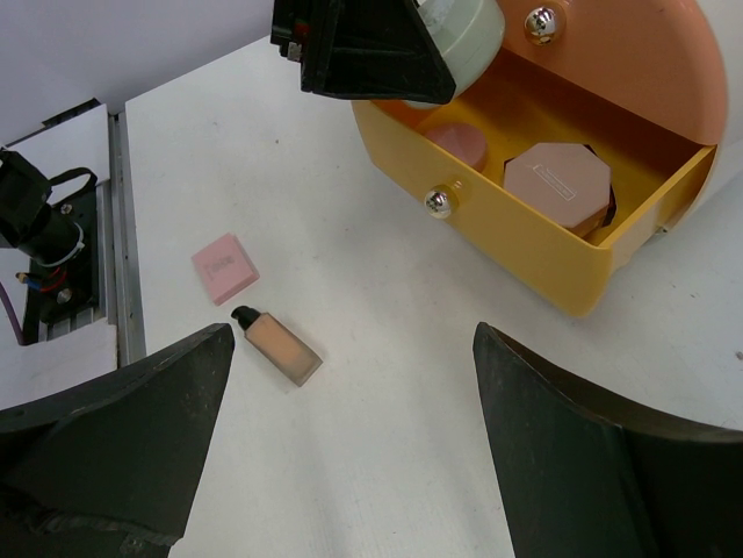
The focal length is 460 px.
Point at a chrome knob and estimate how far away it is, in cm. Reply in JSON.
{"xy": [439, 202], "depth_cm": 30.4}
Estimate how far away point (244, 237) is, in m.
0.52
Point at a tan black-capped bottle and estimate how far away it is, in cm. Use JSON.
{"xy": [276, 343], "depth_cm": 40.7}
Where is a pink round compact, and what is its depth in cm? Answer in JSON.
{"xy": [462, 140], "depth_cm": 35.7}
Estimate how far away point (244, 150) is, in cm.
59.7
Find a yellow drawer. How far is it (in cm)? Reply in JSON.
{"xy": [523, 105], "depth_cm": 37.6}
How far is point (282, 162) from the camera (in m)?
0.57
